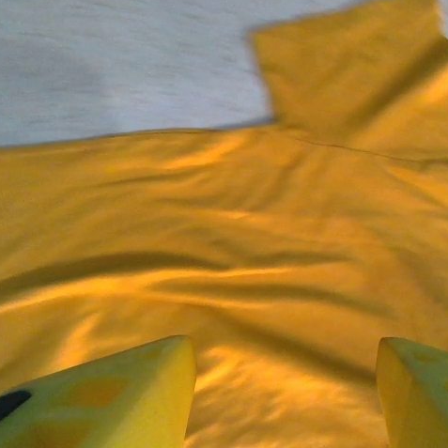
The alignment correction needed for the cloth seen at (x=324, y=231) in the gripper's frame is 3 cm to the right and 6 cm down.
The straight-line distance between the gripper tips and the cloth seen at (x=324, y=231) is 19 cm.
